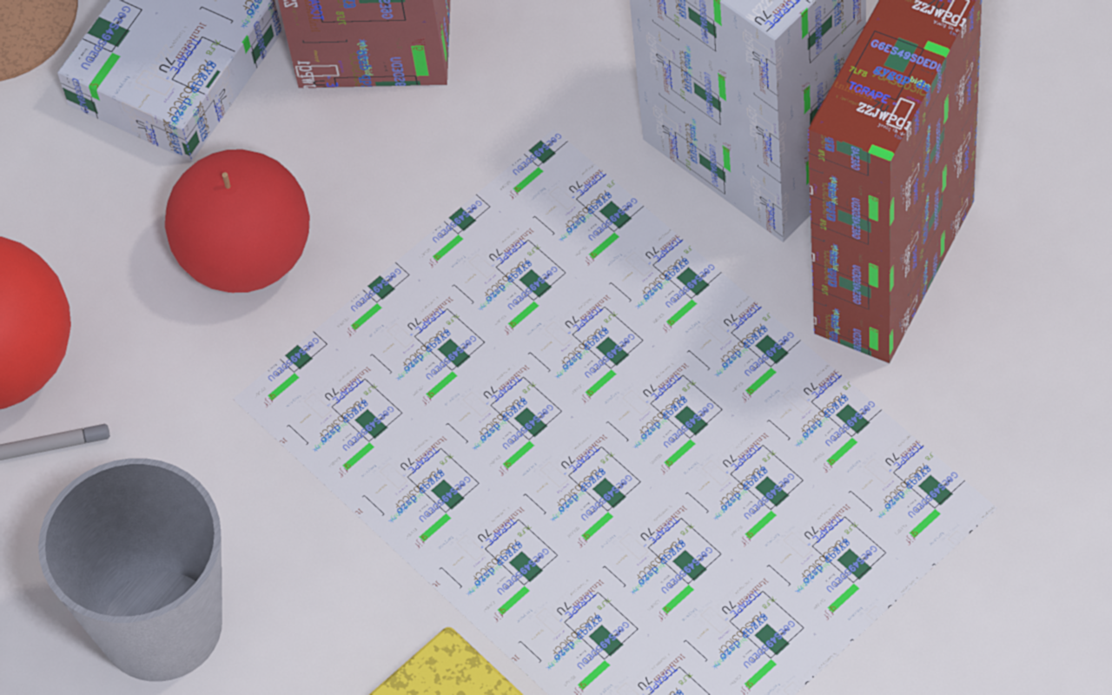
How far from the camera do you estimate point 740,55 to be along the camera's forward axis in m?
1.795

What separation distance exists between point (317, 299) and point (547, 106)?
0.152 m

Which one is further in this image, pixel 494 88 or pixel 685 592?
pixel 494 88

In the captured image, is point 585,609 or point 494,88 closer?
point 585,609

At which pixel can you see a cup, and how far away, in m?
(138, 565), 1.836 m

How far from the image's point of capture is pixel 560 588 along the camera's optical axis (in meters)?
1.828

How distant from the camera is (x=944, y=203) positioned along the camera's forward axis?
1.853 m

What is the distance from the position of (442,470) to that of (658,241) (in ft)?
0.519

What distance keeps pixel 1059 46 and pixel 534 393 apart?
0.316 meters

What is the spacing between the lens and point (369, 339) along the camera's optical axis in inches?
74.81

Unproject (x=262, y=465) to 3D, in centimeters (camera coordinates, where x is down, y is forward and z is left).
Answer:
(5.5, 187.1, 13.8)

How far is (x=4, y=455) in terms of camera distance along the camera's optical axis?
187.7 centimetres

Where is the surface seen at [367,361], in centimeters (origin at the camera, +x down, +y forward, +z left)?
(0.7, 189.4, 9.0)

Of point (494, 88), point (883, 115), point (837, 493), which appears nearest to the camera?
point (883, 115)

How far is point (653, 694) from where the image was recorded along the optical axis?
1.799m

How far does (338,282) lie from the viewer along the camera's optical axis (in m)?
1.917

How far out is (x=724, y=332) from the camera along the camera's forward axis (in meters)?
1.888
